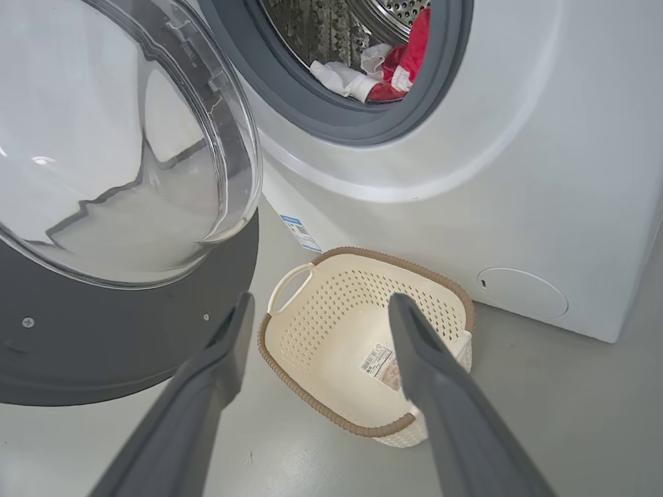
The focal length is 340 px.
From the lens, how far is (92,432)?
710 millimetres

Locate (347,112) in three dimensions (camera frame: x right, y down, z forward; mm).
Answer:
(21, -188, 490)

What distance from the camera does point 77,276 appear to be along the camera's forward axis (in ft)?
0.856

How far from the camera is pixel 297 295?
587 millimetres

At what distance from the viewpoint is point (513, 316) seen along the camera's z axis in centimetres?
54.1

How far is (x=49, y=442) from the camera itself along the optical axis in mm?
734

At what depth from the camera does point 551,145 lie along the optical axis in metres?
0.295

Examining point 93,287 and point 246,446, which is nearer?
point 93,287

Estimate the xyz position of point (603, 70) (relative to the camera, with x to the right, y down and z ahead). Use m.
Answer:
(0.179, -0.117, 0.236)

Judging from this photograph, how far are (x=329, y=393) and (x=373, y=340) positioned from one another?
123 millimetres

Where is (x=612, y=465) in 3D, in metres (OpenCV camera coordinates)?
(0.324, 0.249, 0.375)

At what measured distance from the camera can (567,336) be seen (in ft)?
1.610

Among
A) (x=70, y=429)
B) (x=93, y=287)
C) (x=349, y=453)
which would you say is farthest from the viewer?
(x=70, y=429)

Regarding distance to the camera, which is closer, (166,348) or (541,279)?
(166,348)

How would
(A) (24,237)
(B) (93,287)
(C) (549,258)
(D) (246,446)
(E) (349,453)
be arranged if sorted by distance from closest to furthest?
(A) (24,237)
(B) (93,287)
(C) (549,258)
(E) (349,453)
(D) (246,446)

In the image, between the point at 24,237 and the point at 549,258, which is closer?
the point at 24,237

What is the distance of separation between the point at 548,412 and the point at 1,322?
1.909 ft

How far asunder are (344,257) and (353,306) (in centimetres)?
12.1

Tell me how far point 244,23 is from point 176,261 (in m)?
0.337

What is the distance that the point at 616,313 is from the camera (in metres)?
0.391

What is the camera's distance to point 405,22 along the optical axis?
1.778 ft

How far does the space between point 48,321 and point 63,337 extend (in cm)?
1.8

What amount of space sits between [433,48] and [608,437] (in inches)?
18.68
